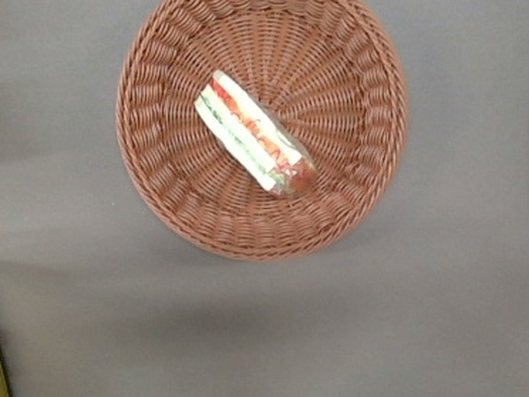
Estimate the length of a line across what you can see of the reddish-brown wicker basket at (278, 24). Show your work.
Real size ≈ 28.8 cm
Edges: (132, 46), (392, 176)
Apparent size = √((392 - 132)² + (176 - 46)²) = 291 px
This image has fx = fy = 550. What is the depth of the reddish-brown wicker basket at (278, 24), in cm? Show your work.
Depth = focal length × real size / apparent size = 550 × 28.8 / 291 = 54.4 cm
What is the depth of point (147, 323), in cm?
67.5
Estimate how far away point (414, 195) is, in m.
0.632
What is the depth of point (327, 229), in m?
0.593
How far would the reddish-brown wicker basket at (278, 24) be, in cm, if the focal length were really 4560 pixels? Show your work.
Depth = focal length × real size / apparent size = 4560 × 28.8 / 291 = 451.3 cm
